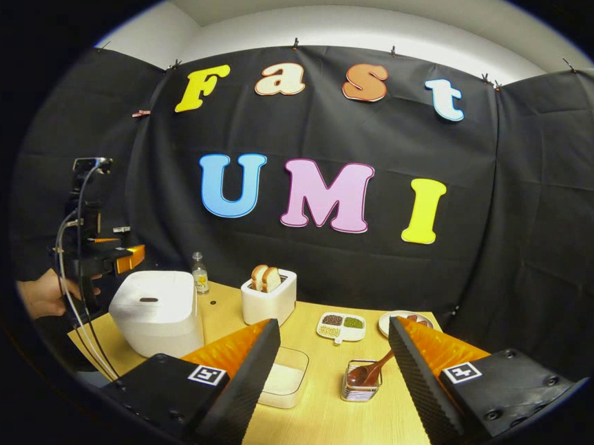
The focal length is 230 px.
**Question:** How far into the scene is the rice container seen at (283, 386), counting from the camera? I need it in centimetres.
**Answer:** 36.8cm or so.

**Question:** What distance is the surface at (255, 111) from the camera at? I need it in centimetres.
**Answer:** The surface at (255, 111) sits about 87.1cm away.

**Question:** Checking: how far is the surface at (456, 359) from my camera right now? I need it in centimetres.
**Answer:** The camera is 6.3cm from the surface at (456, 359).

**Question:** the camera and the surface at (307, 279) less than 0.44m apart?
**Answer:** No.

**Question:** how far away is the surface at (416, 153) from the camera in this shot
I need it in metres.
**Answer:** Maybe 0.765m.

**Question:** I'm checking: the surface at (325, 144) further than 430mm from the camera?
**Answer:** Yes.

